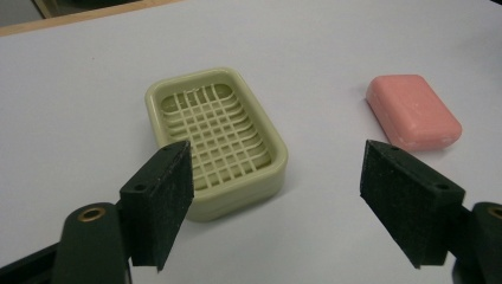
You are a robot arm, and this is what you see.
width across the pink soap:
3.3 inches
depth of the dish:
8.2 inches
